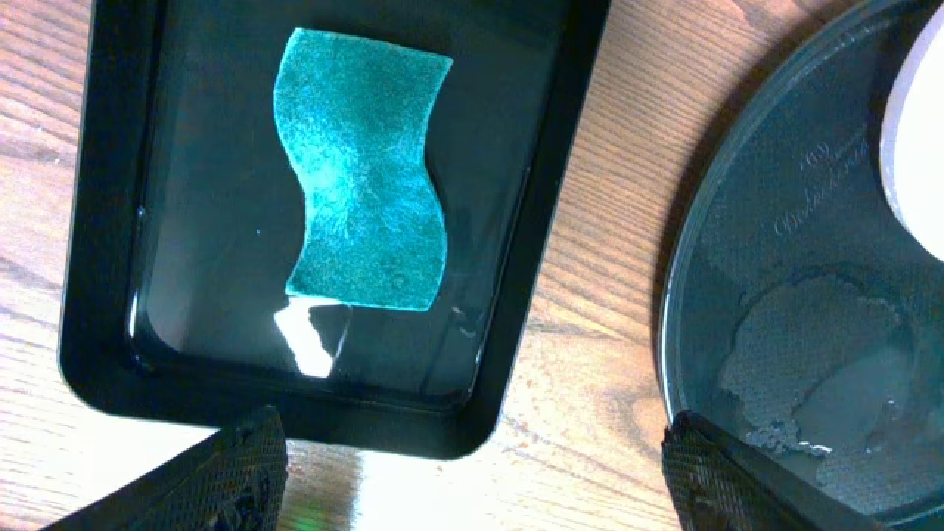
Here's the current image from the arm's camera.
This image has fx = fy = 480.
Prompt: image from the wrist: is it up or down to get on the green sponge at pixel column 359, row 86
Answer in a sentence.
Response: In the wrist camera frame, the gripper points at the green sponge by going up.

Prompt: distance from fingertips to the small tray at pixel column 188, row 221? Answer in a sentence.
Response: Measured from the fingertips, the small tray at pixel column 188, row 221 is 0.192 m away.

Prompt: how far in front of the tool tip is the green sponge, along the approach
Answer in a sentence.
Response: Projected onto the approach axis, the distance from the fingertips to the green sponge comes to 0.141 m.

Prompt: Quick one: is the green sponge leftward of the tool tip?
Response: yes

